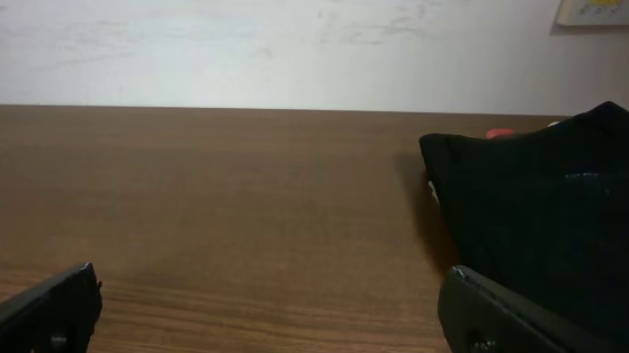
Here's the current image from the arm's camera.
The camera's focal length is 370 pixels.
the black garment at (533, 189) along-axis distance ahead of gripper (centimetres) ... 24.5
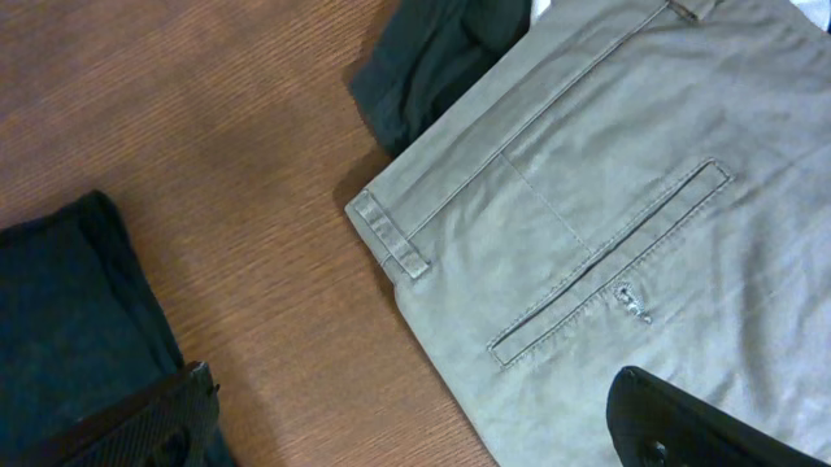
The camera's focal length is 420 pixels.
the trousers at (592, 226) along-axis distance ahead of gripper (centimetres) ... 11.6
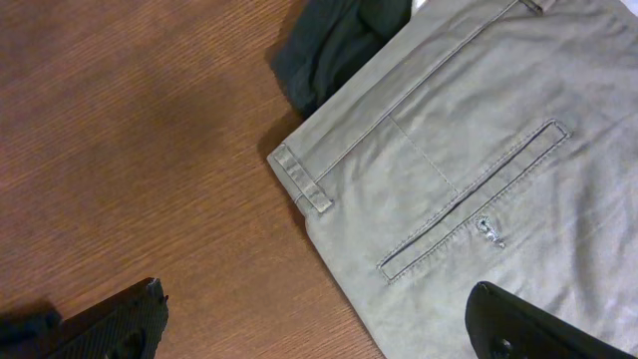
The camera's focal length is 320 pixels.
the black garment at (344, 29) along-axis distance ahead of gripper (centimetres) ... 17.4
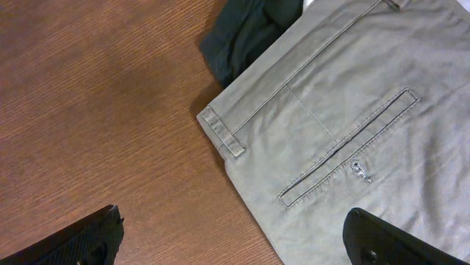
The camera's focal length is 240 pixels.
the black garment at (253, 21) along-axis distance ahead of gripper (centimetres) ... 17.4
